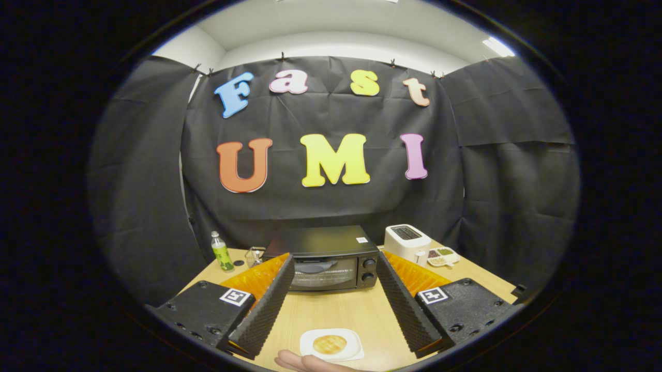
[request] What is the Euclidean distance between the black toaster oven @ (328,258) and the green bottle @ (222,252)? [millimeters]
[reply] My estimate is 422 mm.
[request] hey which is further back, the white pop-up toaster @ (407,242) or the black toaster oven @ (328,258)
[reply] The white pop-up toaster, it's more distant.
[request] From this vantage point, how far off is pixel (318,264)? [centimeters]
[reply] Roughly 39.7 cm from the viewpoint.
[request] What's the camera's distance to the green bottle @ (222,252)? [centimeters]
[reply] Estimated at 49.5 cm.
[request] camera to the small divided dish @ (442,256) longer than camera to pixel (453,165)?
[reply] Nope.
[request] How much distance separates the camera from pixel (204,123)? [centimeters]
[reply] 68.3 cm, roughly.
